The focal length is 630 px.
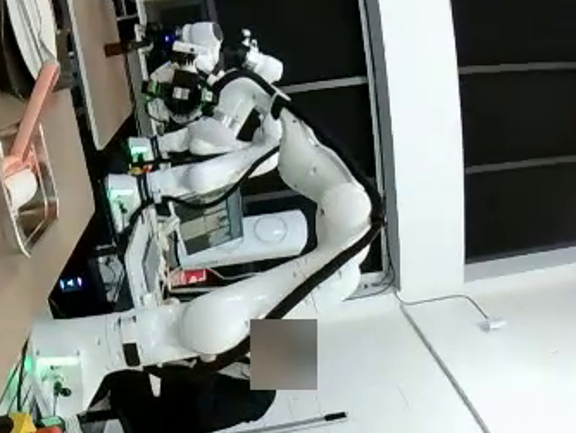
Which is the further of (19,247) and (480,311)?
(480,311)

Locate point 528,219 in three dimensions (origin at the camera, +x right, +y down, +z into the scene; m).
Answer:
(2.132, -0.006, 5.285)

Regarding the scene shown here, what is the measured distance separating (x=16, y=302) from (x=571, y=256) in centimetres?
554.7

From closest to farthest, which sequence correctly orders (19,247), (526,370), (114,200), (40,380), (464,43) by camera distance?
1. (19,247)
2. (40,380)
3. (114,200)
4. (526,370)
5. (464,43)

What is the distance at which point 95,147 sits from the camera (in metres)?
2.057

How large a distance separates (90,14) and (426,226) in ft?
11.520

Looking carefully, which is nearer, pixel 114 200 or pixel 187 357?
pixel 187 357

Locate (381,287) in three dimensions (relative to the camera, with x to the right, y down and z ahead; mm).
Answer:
(833, 607, 5448)

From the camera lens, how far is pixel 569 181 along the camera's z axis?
522.9 centimetres

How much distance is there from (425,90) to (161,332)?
4.126 metres

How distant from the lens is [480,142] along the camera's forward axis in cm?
504.5

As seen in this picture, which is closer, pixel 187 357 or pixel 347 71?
pixel 187 357

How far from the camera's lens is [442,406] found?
12.378ft

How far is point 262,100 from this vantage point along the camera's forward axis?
133.5 cm

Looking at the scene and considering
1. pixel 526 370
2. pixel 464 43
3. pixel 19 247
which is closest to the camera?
pixel 19 247

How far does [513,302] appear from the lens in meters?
4.794

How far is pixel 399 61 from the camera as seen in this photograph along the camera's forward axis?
186.71 inches

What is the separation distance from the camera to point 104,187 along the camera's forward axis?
2.115 m

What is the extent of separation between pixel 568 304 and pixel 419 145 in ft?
5.644

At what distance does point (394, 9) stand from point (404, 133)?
973 millimetres

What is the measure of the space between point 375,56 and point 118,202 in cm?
318.7

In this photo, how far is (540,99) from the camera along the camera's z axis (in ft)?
16.374

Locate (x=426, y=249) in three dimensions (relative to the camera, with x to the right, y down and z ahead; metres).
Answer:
(1.166, 0.257, 5.164)
